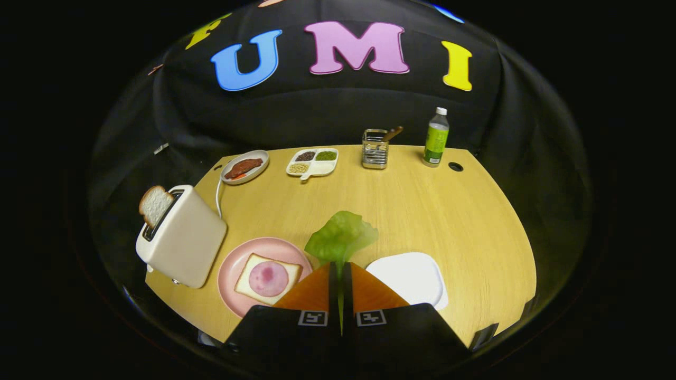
Question: Is the surface at [279, 141] more in the foreground than the surface at [282, 206]?
A: No
B: Yes
Answer: A

Question: Report the depth value at the surface at [203, 148].
A: 66.9 centimeters
B: 137.1 centimeters
Answer: A

Question: In this picture, how far from the camera is the surface at [353, 116]?
A: 60.4 centimeters
B: 131.5 centimeters
Answer: A

Question: In terms of distance from the camera, by what margin does the surface at [346, 98] exceed the surface at [337, 74]?
A: 13.2 centimeters
B: 22.3 centimeters
C: 4.7 centimeters
D: 7.9 centimeters
Answer: D

Question: How far from the camera would you say the surface at [290, 108] is?
A: 28.2 centimeters
B: 13.9 centimeters
C: 57.1 centimeters
D: 115.7 centimeters
Answer: C

Question: Checking: how far is the surface at [353, 116] from the surface at [203, 148]?
A: 80.1 centimeters
B: 32.5 centimeters
C: 51.0 centimeters
D: 125.8 centimeters
Answer: A

Question: Estimate the real-world distance between the surface at [346, 98] and the surface at [337, 74].
A: 11.9 centimeters
B: 7.9 centimeters
Answer: A

